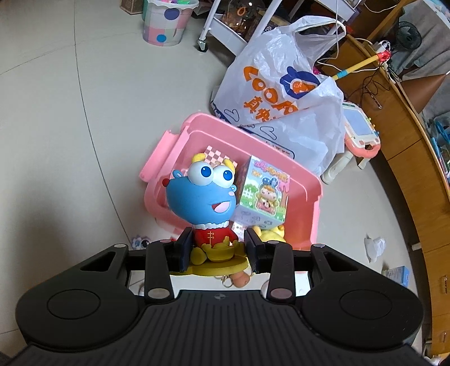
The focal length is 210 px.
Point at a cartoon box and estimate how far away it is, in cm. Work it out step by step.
Location: (263, 186)
Edge pixels: (257, 224), (266, 162)
Apparent span = sqrt((266 - 257)^2 + (224 - 162)^2) = 63 px
True span ≈ 10.5 cm
Distance = focal length * true span / apparent span = 210 * 10.5 / 63 = 35.0 cm
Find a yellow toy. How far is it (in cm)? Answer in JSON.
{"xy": [277, 233], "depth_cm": 34.2}
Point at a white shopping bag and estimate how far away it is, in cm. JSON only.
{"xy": [270, 93], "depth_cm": 43.1}
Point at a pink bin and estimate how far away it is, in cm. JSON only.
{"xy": [202, 130], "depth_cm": 35.4}
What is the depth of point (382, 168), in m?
0.856
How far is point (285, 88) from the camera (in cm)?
40.7
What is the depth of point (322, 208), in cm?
56.4
